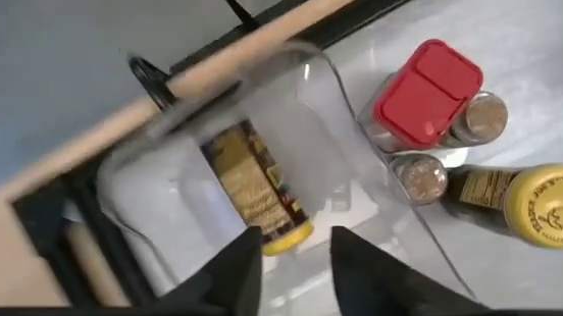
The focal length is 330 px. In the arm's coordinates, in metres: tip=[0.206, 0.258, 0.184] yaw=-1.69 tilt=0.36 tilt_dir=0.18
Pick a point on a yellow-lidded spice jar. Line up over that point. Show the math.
Yellow-lidded spice jar: at (530, 202)
Where the gripper would land: (304, 209)
Gap right in the picture: about 0.129 m
Gap up in the picture: about 0.008 m
Picture right, in the arm's axes = (cos(yaw), sin(yaw)) = (cos(-1.69), sin(-1.69)) = (-0.119, -0.993)
Picture up, in the arm's axes = (-sin(yaw), cos(yaw)) = (0.993, -0.119)
Move = gap right * picture right + gap up * picture up = 0.129 * (-0.119, -0.993) + 0.008 * (0.993, -0.119) = (-0.007, -0.129) m
Target = tip + move = (0.206, 0.258) + (-0.007, -0.129) = (0.199, 0.129) m
Distance to move = sqrt((-0.007)^2 + (-0.129)^2) = 0.129 m
Lined up to begin with (within 0.02 m)? 0.129 >= 0.02, so no
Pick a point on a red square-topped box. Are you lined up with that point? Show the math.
Red square-topped box: at (428, 91)
Where the gripper would land: (304, 209)
Gap right in the picture: about 0.080 m
Gap up in the picture: about 0.079 m
Picture right, in the arm's axes = (cos(yaw), sin(yaw)) = (cos(-1.69), sin(-1.69)) = (-0.119, -0.993)
Picture up, in the arm's axes = (-sin(yaw), cos(yaw)) = (0.993, -0.119)
Move = gap right * picture right + gap up * picture up = 0.080 * (-0.119, -0.993) + 0.079 * (0.993, -0.119) = (0.069, -0.089) m
Target = tip + move = (0.206, 0.258) + (0.069, -0.089) = (0.275, 0.169) m
Distance to move = sqrt(0.069^2 + (-0.089)^2) = 0.113 m
Lined up (within 0.02 m)? 0.113 >= 0.02, so no
